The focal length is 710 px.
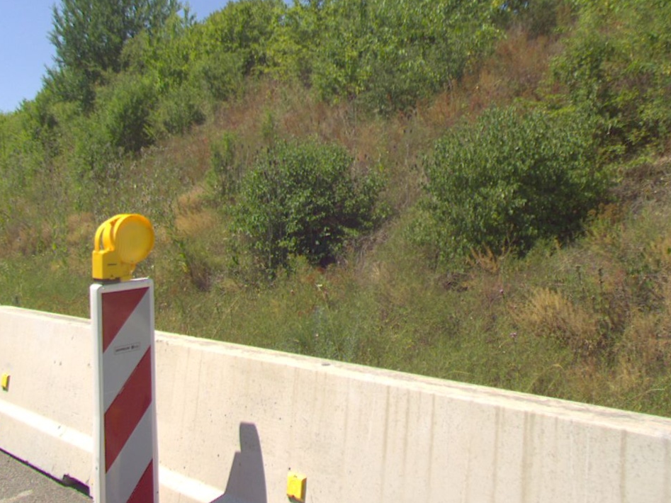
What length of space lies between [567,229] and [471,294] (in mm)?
1826

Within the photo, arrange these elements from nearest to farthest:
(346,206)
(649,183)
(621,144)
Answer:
1. (649,183)
2. (621,144)
3. (346,206)

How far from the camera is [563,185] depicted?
8.64 metres

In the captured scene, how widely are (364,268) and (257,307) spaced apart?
1.50 metres

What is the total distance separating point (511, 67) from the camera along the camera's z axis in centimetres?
1255

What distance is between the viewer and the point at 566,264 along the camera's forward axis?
731 cm

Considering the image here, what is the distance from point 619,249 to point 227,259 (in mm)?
5974

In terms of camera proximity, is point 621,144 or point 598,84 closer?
point 598,84

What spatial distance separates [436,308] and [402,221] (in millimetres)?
2487

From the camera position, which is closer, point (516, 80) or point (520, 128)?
point (520, 128)

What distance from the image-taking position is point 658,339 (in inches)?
251

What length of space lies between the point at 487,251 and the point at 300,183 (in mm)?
3283

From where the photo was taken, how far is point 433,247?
29.4 ft

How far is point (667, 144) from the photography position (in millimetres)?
9236

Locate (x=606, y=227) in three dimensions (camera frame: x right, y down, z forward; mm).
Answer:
(3098, -278, 8262)

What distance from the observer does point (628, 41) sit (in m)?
9.04

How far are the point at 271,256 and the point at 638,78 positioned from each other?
5.76m

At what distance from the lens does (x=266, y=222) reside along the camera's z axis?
33.9ft

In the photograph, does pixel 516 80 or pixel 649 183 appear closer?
pixel 649 183

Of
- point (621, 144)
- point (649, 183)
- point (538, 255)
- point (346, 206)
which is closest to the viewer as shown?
point (538, 255)

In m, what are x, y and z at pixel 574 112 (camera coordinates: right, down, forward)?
(3.16, -1.79, 9.46)

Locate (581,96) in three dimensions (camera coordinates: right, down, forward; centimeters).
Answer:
(327, -201, 953)

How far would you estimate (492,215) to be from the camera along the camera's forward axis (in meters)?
8.13
